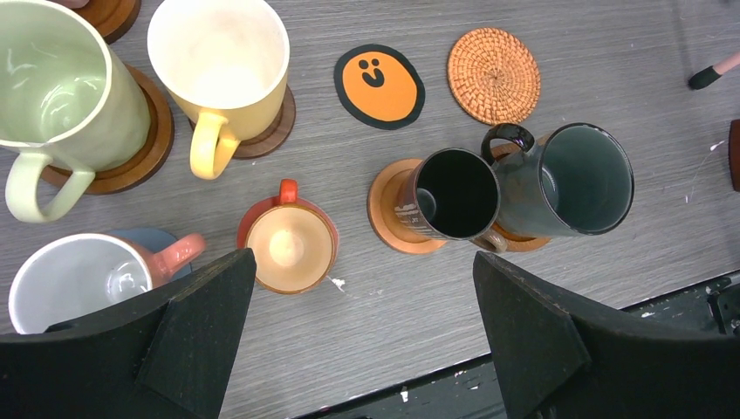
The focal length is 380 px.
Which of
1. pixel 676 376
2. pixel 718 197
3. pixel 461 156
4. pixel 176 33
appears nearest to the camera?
pixel 676 376

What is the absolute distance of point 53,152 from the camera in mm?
220

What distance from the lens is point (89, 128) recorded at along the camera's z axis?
8.55 inches

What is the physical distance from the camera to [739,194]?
462mm

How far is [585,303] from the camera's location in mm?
89

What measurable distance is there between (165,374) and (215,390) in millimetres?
32

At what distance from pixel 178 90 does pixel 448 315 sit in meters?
0.284

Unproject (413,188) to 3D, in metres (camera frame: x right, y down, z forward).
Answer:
(0.030, -0.015, 0.261)

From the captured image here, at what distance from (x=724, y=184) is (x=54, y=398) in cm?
63.1

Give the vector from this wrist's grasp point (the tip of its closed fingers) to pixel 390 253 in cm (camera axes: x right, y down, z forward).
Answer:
(2.2, 2.1, 19.7)

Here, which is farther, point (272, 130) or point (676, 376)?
point (272, 130)

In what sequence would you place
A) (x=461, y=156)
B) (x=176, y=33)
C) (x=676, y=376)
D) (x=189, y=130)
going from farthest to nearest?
(x=189, y=130) > (x=461, y=156) > (x=176, y=33) > (x=676, y=376)

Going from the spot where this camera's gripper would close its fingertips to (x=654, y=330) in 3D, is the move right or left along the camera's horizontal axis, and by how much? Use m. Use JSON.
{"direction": "right", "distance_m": 0.054}

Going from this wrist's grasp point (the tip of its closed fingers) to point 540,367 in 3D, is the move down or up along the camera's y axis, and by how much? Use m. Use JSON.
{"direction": "down", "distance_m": 0.020}

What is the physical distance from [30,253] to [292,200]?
0.201 meters

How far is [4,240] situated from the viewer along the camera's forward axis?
0.277 meters

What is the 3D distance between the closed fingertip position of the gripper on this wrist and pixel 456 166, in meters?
0.169

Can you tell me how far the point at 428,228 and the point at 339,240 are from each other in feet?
0.326

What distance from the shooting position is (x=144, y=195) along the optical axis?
0.302 meters

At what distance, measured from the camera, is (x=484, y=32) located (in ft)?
1.292

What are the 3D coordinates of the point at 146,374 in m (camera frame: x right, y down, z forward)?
(-0.046, 0.034, 0.076)

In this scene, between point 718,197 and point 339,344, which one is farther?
point 718,197

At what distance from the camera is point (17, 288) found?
0.200m

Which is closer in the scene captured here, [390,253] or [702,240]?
[390,253]

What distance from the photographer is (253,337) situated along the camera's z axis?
31.0 centimetres

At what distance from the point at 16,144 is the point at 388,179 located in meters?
0.256

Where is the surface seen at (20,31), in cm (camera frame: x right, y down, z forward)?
(-20.8, -10.6, 22.2)
